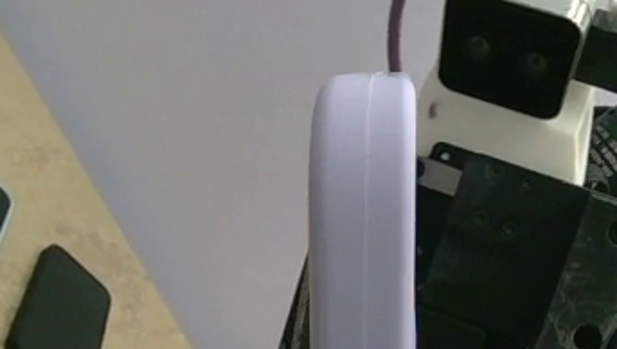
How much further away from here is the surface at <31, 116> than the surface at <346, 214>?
743 millimeters
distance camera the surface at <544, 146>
238 millimeters
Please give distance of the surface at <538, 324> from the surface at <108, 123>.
727 millimeters
